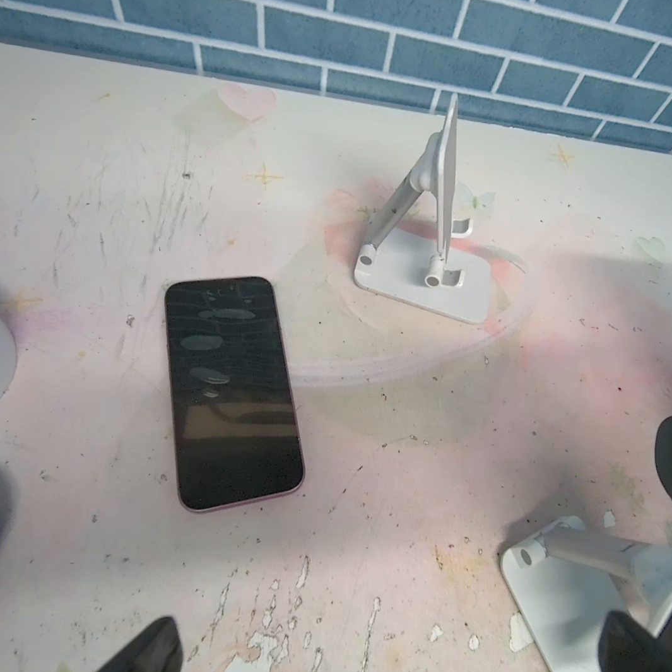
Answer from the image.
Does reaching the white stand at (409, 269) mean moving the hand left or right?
Right, judging by the image.
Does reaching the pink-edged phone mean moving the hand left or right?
Left, judging by the image.
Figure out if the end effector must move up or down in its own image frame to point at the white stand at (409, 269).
Camera frame says up.
